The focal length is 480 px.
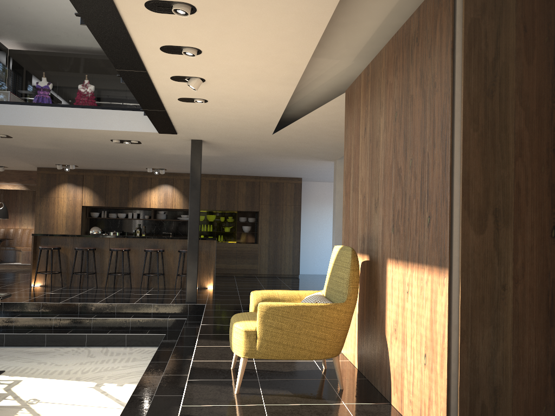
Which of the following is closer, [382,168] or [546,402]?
[546,402]

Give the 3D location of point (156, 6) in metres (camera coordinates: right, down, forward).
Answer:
(-0.82, -1.40, 3.23)

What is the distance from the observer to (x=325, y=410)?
325 centimetres

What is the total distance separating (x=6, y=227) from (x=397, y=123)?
14.0 meters

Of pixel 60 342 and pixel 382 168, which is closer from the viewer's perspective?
pixel 382 168

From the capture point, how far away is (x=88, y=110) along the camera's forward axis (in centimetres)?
737

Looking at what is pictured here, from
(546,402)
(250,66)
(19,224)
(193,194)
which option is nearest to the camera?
(546,402)

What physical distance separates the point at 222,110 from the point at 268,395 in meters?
3.65

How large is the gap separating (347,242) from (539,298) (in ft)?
7.37

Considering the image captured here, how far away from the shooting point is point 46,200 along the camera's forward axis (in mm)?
12343

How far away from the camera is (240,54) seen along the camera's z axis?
13.4ft

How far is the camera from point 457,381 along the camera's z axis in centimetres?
260

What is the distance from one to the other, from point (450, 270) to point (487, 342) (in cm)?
43

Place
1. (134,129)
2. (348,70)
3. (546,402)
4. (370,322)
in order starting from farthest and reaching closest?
(134,129), (348,70), (370,322), (546,402)

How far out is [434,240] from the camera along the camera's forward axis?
2.79m

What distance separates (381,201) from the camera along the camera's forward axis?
3.74 meters

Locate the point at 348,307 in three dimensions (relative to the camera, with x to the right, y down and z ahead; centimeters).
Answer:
(54, 71, 365)

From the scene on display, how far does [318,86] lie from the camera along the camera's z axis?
19.6 ft

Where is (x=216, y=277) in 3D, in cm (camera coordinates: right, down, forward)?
(-155, 160, 1220)

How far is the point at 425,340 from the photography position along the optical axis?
286 cm

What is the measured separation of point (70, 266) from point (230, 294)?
131 inches

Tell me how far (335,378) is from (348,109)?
102 inches

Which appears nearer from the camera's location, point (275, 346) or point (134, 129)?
point (275, 346)
